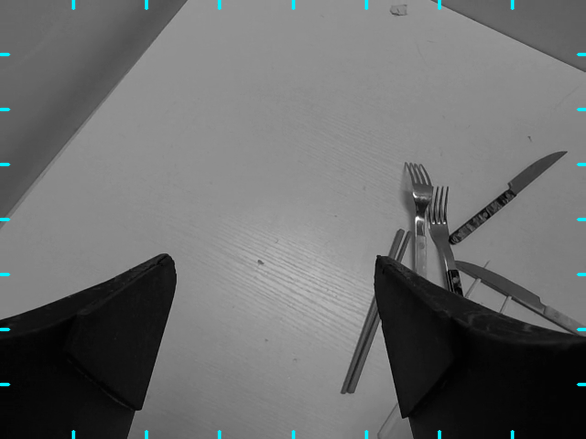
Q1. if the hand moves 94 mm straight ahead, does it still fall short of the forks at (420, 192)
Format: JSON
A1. {"estimate": true}

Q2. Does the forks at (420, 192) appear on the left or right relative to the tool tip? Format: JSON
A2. {"estimate": "right"}

